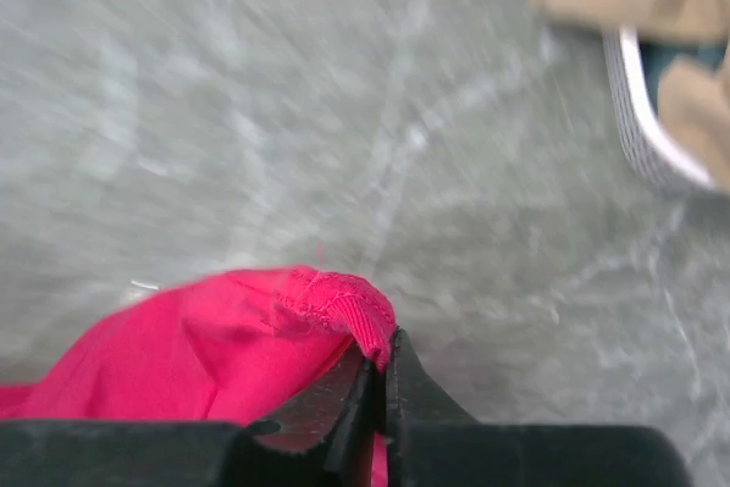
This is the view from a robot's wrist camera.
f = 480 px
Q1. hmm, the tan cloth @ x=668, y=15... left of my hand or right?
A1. Right

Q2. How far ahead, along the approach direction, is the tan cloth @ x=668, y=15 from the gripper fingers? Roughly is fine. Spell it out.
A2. Twenty-four centimetres

